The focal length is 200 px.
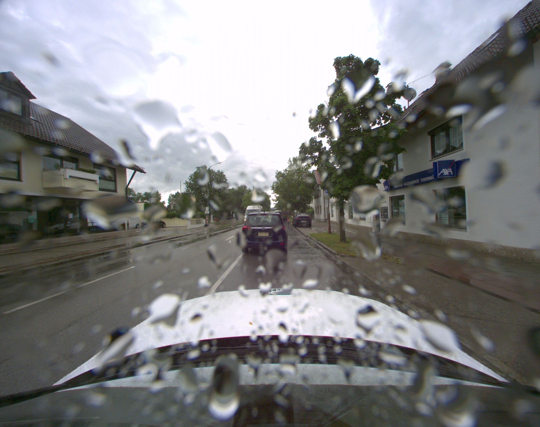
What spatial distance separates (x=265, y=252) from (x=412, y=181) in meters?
7.99

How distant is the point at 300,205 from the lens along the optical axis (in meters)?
34.5

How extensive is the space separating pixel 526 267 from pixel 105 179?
24.2 metres

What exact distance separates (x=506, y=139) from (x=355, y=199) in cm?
1236

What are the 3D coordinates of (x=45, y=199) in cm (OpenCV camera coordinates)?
(-1420, -77, 1258)

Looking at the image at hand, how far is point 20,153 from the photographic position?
11499mm

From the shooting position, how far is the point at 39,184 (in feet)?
40.4

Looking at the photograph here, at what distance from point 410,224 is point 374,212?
14.2 ft

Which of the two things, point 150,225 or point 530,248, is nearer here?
point 530,248

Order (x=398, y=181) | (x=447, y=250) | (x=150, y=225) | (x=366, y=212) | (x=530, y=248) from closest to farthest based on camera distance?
(x=530, y=248)
(x=447, y=250)
(x=398, y=181)
(x=366, y=212)
(x=150, y=225)

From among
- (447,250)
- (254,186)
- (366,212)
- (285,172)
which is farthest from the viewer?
(254,186)

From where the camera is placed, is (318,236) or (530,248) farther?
(318,236)

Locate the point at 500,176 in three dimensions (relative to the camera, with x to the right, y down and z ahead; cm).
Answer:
(671, -105, 599)

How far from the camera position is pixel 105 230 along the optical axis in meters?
16.7

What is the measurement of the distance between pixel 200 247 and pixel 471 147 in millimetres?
11325

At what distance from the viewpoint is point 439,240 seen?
27.7 feet

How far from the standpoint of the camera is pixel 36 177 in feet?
40.0

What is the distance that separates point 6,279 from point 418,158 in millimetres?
15816

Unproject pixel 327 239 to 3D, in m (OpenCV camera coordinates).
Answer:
(2.85, 1.42, 10.78)

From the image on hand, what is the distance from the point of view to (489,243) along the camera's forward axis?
20.8 ft

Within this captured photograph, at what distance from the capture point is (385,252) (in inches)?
288

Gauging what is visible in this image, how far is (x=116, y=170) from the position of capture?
59.5ft

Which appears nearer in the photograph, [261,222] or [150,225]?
[261,222]
